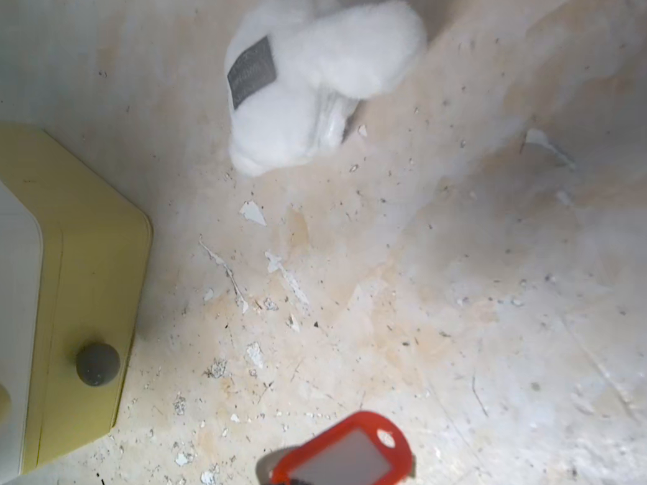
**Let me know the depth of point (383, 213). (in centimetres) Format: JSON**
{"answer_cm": 19.7}

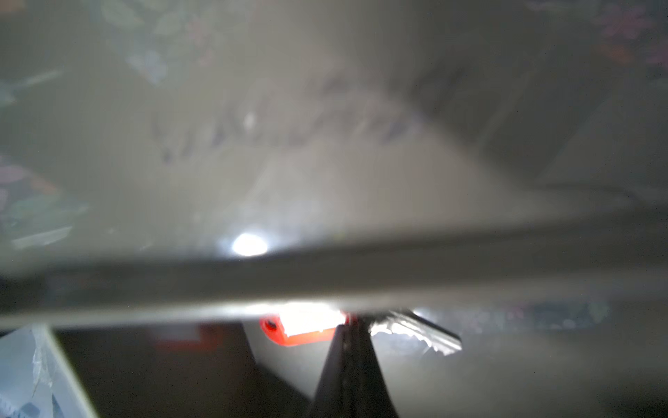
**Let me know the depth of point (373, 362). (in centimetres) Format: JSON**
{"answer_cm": 7.2}

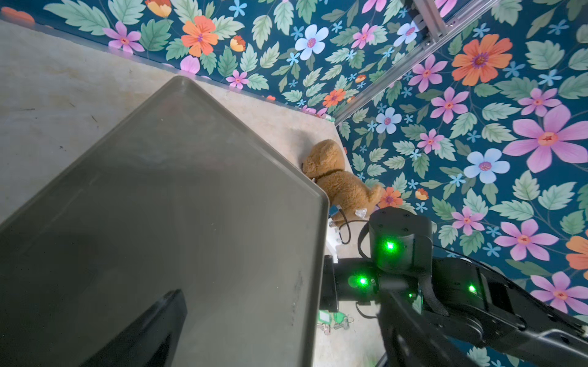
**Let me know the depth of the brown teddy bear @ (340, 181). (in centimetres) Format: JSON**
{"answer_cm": 52.2}

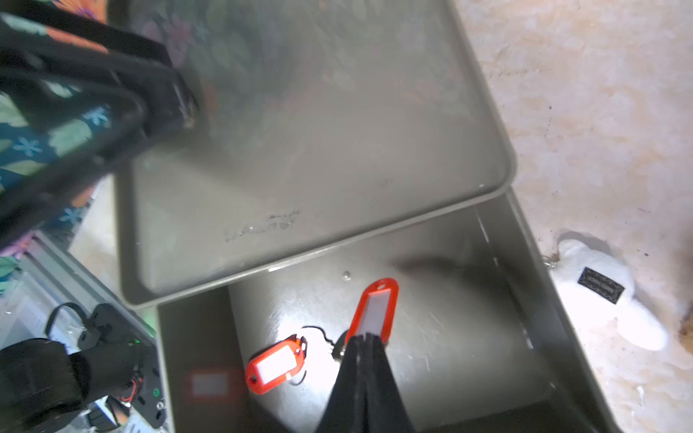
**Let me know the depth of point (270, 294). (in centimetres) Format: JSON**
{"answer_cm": 17.7}

